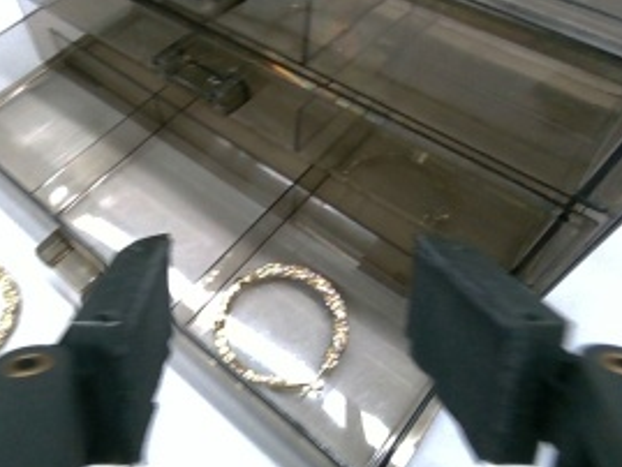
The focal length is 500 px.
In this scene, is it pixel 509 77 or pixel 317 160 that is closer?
pixel 509 77

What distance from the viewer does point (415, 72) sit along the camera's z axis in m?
0.116

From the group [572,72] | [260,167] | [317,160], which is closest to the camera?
[572,72]

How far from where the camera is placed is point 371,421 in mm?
152

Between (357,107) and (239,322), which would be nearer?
(357,107)

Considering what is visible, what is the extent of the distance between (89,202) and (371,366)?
122mm

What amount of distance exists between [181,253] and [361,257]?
65mm

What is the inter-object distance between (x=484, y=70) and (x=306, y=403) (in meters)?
0.103

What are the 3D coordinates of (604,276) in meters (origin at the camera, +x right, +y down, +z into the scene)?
(0.101, 0.015, 0.188)

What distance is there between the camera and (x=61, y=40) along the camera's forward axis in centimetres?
21.4

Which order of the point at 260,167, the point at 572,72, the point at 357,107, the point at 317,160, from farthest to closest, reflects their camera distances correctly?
the point at 260,167
the point at 317,160
the point at 357,107
the point at 572,72

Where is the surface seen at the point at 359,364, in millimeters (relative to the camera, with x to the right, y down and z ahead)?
(15, 41, 162)

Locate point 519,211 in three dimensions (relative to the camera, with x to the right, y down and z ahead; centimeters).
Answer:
(4.8, -0.5, 12.6)

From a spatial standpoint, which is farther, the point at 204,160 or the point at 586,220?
the point at 204,160

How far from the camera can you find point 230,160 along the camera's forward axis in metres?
0.192

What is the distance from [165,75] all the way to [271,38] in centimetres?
4.2

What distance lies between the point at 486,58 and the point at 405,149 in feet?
0.107

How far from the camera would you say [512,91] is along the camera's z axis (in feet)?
0.349

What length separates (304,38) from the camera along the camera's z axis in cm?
12.7

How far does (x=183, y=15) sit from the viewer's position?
0.483 feet

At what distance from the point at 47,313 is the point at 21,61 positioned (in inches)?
4.90

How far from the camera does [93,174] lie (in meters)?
0.195

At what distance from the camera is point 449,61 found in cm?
11.0
